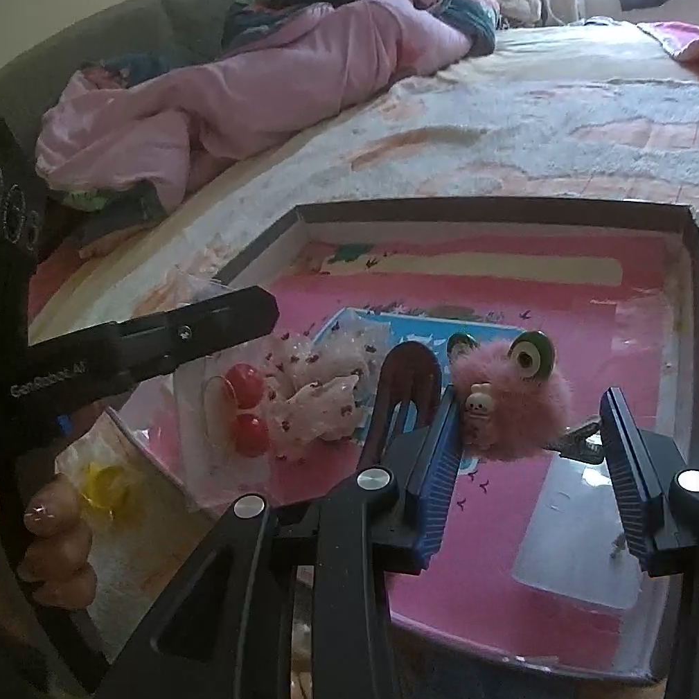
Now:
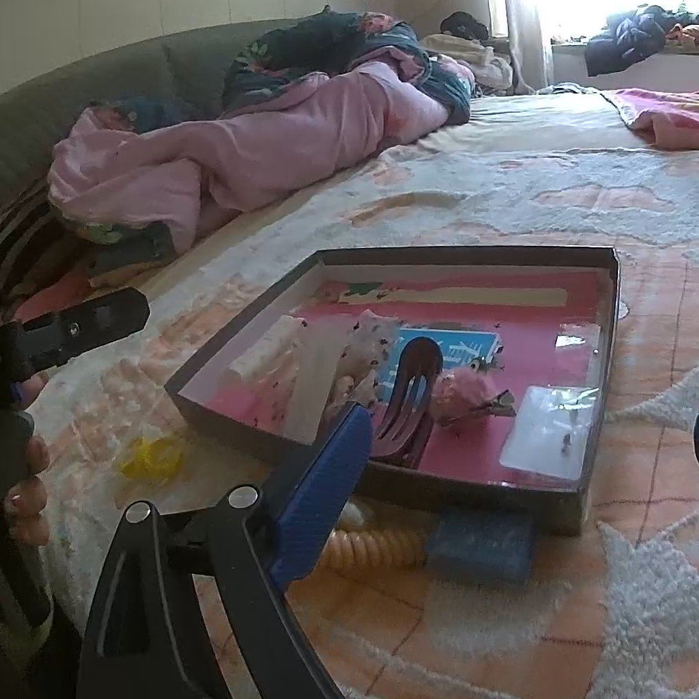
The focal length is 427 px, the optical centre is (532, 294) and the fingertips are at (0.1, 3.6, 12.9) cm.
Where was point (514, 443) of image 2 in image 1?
[536, 543]
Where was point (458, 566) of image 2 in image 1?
out of view
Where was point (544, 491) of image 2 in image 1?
[596, 682]
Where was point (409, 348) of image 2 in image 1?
[392, 358]
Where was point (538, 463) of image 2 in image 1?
[574, 581]
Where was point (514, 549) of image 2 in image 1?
out of view
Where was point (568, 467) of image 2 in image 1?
[621, 590]
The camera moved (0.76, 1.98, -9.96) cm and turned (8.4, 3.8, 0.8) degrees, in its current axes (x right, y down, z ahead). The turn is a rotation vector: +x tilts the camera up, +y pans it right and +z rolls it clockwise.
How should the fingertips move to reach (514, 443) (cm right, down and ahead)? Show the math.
In image 1: (536, 543)
Lens distortion: too large to triangulate
Depth by eye ≈ 20.3 cm
Right of the camera ≈ -0.9 cm
Down from the camera ≈ 7.4 cm
Offset = (right, down, depth) - fingertips = (-0.9, 7.4, 20.3) - (0.1, 3.6, 12.9) = (-1.0, 3.8, 7.4) cm
Would closing now pinch that exact spot? no
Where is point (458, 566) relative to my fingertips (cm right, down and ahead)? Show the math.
In image 1: out of view, so can't triangulate
Depth by eye ≈ 14.3 cm
Right of the camera ≈ -2.9 cm
Down from the camera ≈ 10.9 cm
Offset = (right, down, depth) - fingertips = (-2.9, 10.9, 14.3) - (0.1, 3.6, 12.9) = (-3.0, 7.3, 1.4) cm
Would closing now pinch that exact spot? no
